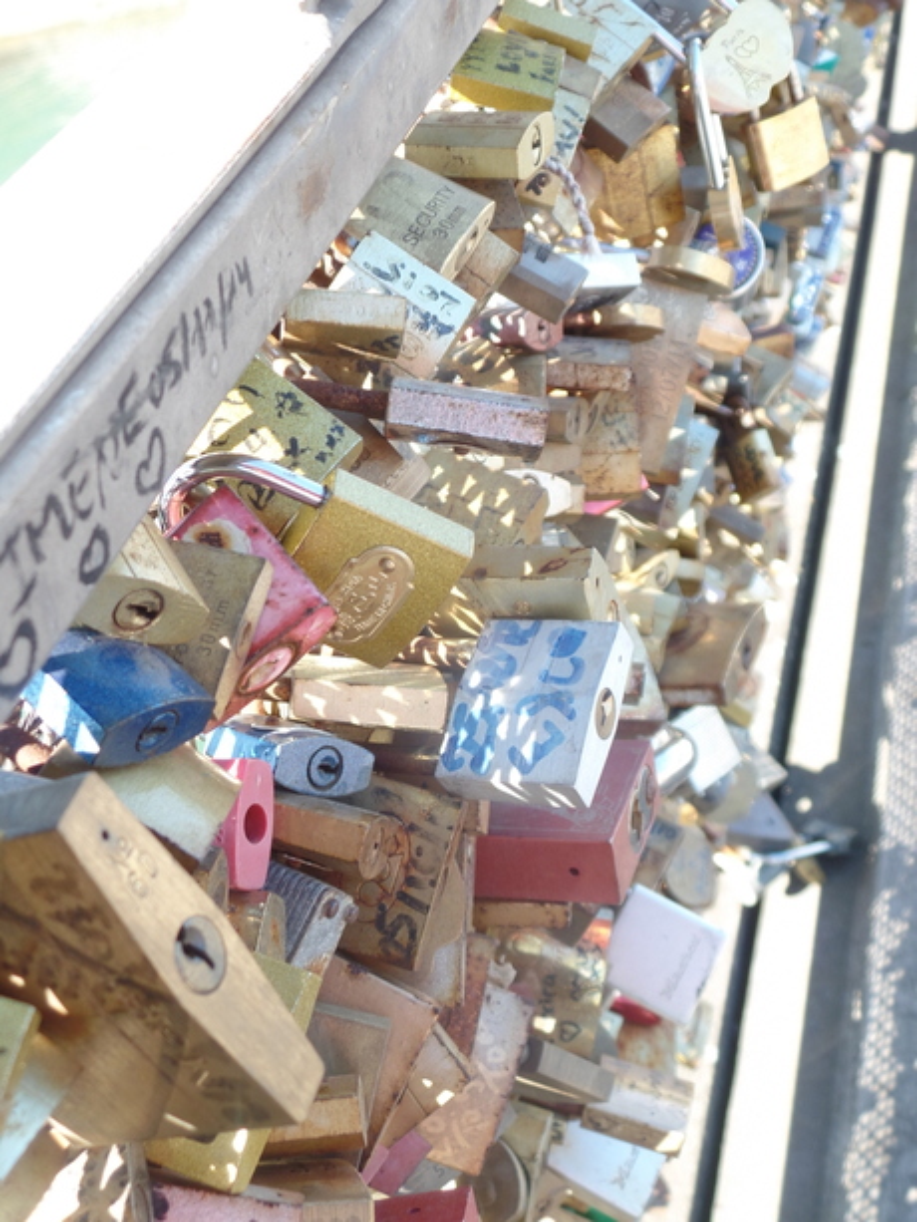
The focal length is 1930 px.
<question>Which is nearest the camera out of the blue padlock at (116, 698) and the brass padlock at (351, 551)?
1. the blue padlock
2. the brass padlock</question>
<answer>1. the blue padlock</answer>
<question>Would you say the blue padlock at (116, 698) is wider than 5 centimetres?
1. No
2. Yes</question>
<answer>1. No</answer>
<question>How wide is the red padlock at (288, 581), for grasping purposes?
1. 3.7 centimetres
2. 1.7 centimetres</question>
<answer>1. 3.7 centimetres</answer>
<question>Tell me how far into the scene the red padlock at (288, 581) sits, measured from the camera.
1. 66.5 centimetres
2. 41.7 centimetres</question>
<answer>2. 41.7 centimetres</answer>
<question>Width of the brass padlock at (351, 551) please.
1. 7.3 centimetres
2. 1.8 centimetres
3. 3.6 centimetres
4. 0.9 centimetres</question>
<answer>3. 3.6 centimetres</answer>
